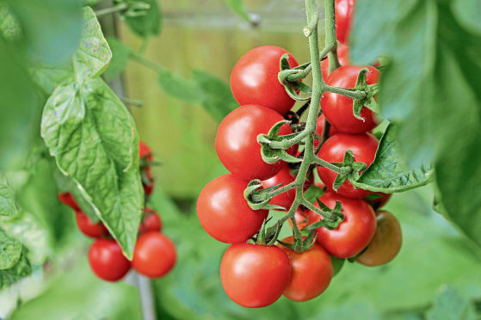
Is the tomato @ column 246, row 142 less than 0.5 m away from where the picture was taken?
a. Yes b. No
a
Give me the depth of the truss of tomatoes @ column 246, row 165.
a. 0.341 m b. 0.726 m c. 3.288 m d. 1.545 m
a
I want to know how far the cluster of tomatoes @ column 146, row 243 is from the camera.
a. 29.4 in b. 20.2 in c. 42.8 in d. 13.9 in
b
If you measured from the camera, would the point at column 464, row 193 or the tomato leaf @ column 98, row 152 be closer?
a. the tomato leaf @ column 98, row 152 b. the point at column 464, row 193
b
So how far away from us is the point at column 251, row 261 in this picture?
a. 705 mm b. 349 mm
b
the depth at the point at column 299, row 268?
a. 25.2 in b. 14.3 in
b
